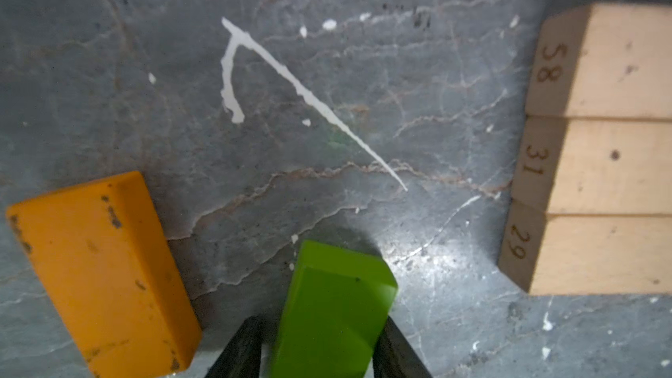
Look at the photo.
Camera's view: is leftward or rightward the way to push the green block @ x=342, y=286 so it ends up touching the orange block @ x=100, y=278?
leftward
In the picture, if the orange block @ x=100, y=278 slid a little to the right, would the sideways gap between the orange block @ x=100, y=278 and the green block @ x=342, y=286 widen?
no
